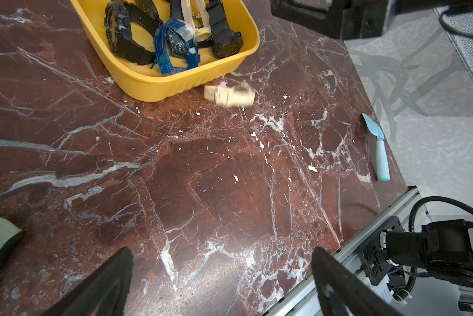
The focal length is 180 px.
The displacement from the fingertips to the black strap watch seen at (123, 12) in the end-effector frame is twelve centimetres left, fourteen centimetres up and twenty centimetres forward.
